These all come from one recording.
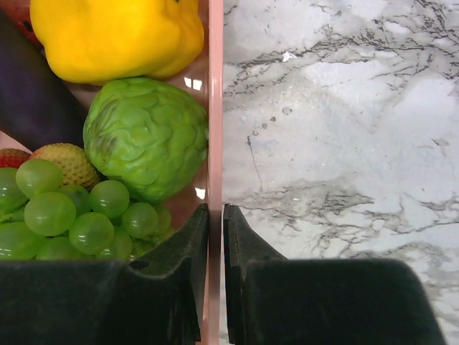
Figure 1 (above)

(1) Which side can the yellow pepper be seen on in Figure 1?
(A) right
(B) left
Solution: B
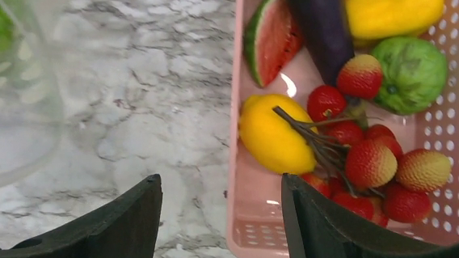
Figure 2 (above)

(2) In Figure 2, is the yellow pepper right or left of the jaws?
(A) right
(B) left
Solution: A
